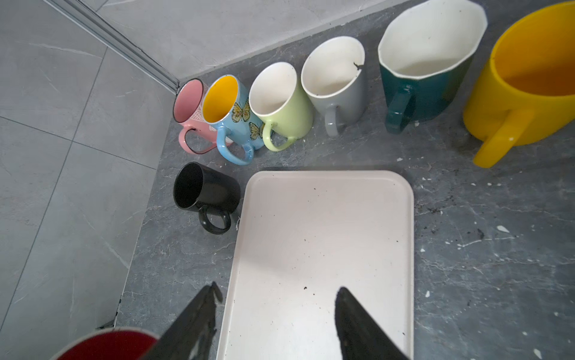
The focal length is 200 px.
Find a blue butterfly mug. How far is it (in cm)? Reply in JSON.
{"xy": [228, 114], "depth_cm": 31.4}
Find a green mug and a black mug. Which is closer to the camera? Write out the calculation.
Green mug: pixel (290, 108), depth ~ 28.5 cm
Black mug: pixel (206, 191), depth ~ 33.8 cm
Compare the depths: 28.5 < 33.8
Answer: green mug
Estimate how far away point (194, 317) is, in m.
0.073
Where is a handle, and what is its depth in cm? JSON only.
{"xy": [500, 143], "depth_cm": 17.6}
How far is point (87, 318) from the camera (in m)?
0.536
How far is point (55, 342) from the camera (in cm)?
48.5
